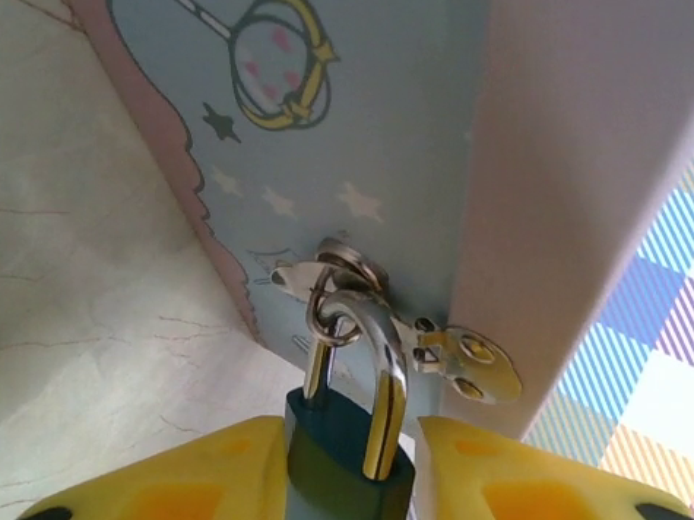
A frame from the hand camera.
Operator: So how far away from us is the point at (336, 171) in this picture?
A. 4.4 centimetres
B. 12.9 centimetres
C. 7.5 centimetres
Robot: C
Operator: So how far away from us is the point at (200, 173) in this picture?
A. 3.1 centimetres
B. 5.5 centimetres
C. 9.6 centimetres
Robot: C
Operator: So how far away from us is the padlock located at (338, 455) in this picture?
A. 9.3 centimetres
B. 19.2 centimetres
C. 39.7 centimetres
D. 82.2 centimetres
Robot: A
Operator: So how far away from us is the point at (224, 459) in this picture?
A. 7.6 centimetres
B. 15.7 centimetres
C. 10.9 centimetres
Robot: A
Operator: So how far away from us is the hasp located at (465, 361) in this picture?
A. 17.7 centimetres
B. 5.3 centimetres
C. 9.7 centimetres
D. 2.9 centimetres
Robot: C
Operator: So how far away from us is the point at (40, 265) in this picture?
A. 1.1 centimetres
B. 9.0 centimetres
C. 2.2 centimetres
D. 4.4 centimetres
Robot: B
